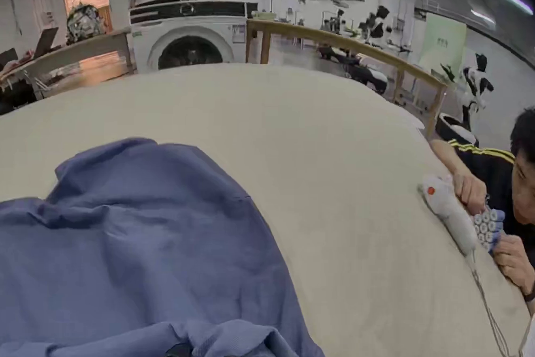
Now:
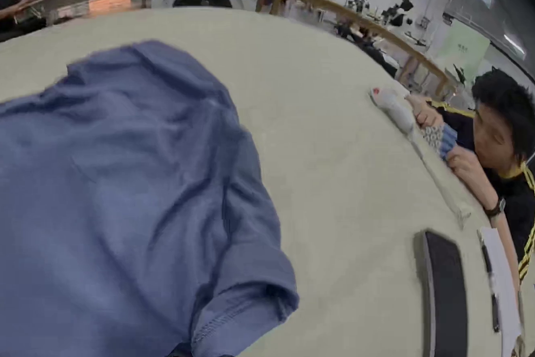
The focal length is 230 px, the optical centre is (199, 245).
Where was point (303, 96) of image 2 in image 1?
[366, 267]
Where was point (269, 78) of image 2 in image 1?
[319, 238]
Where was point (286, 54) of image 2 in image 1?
[319, 149]
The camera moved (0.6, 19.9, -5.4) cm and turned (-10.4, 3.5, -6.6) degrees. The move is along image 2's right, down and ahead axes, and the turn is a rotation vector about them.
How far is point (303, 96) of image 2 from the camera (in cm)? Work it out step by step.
In image 1: (366, 267)
Lens distortion: too large to triangulate
Depth by eye ≈ 24.1 cm
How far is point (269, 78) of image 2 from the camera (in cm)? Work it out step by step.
In image 1: (319, 238)
Lens distortion: too large to triangulate
Depth by eye ≈ 25.5 cm
